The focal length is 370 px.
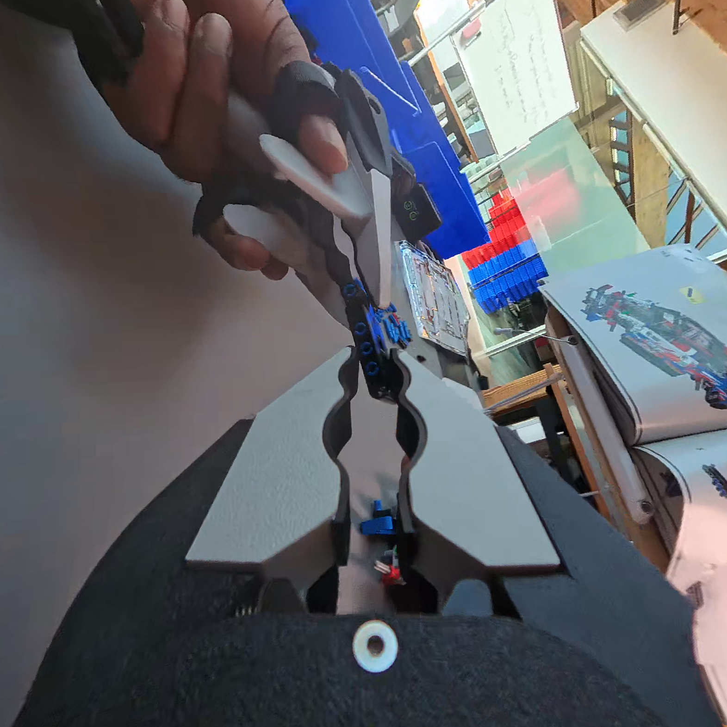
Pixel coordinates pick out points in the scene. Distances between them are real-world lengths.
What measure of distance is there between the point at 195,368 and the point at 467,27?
3.149m

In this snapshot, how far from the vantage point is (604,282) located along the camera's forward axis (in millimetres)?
464

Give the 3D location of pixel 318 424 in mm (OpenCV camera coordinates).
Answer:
(-11, 16, 94)

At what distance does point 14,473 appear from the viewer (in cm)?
12.3

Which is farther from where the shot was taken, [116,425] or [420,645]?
[116,425]

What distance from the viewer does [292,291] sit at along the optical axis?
29.6cm

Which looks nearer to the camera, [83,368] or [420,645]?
[420,645]

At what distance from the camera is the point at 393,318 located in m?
0.435

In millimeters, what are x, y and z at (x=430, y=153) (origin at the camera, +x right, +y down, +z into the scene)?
(102, -317, 585)

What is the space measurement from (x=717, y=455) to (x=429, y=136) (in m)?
0.734

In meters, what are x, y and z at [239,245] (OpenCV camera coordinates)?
(-0.053, -0.049, 0.164)

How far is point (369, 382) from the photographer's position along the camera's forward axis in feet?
0.470

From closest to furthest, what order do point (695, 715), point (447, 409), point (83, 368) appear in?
point (695, 715) < point (447, 409) < point (83, 368)

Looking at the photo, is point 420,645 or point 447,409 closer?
point 420,645

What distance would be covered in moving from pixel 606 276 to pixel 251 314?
17.64 inches

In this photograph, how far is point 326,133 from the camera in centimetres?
15.9

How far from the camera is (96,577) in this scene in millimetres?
60

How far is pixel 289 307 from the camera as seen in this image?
11.17 inches

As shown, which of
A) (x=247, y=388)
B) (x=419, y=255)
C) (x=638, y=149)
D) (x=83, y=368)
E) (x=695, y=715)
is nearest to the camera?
(x=695, y=715)

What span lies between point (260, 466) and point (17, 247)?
148 millimetres

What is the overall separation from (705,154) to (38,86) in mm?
5283

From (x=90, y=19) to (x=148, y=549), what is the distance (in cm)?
20.4

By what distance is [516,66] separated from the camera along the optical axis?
2589mm
